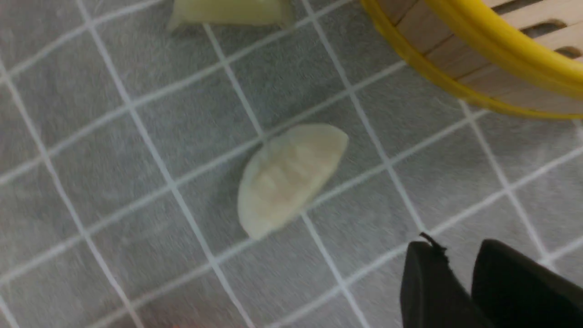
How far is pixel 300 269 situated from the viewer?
204 millimetres

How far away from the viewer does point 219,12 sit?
0.677 feet

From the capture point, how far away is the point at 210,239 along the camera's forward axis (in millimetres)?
202

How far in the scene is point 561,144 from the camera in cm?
21.3

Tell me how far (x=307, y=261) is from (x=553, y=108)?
132 millimetres

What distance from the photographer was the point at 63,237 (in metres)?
0.20

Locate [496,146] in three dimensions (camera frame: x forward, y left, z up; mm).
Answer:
(211, -103, 12)

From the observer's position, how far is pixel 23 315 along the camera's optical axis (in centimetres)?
19.9

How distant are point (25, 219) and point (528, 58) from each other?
0.23 m

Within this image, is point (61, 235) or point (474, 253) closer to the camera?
point (474, 253)

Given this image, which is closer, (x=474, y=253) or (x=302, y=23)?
(x=474, y=253)

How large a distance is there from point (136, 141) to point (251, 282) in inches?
3.52

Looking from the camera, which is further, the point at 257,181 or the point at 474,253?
the point at 257,181

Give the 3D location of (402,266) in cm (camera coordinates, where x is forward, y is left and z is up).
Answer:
(20.6, -5.4, -4.9)

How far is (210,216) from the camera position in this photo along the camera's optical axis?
203 millimetres

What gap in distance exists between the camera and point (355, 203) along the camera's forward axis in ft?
0.68

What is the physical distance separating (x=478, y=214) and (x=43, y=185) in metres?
0.21

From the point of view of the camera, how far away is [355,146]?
208 mm

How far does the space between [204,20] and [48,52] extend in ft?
0.25

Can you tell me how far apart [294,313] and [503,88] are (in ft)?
0.46

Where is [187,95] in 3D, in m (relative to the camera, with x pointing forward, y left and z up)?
(0.204, 0.053, 0.036)
